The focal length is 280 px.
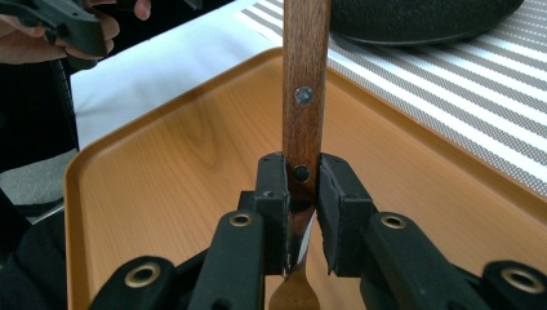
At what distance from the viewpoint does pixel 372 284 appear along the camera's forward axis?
0.069 m

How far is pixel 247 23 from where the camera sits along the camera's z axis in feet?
1.340

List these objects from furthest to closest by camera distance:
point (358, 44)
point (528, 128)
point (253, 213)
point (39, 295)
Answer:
point (358, 44) → point (39, 295) → point (528, 128) → point (253, 213)

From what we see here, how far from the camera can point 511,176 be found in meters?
0.167

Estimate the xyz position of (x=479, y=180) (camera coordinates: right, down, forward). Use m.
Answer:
(0.133, 0.016, 0.180)

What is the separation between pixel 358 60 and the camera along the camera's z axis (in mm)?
296

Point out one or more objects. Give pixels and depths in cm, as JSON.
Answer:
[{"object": "fork handle", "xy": [303, 194], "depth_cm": 9.1}]

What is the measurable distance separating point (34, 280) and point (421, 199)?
1.057ft

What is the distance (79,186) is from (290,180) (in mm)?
255

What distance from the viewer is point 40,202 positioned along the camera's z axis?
130.8 cm

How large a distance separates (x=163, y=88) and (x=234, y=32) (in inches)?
5.24

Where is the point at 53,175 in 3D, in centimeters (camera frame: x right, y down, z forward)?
(-111.3, 10.3, 141.1)

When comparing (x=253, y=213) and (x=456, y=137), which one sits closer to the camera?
(x=253, y=213)

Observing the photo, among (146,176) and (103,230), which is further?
(146,176)

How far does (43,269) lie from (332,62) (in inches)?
13.48

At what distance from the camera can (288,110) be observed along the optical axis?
8.3 cm

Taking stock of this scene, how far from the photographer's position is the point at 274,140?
0.245 metres

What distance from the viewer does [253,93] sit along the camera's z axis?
0.294 m
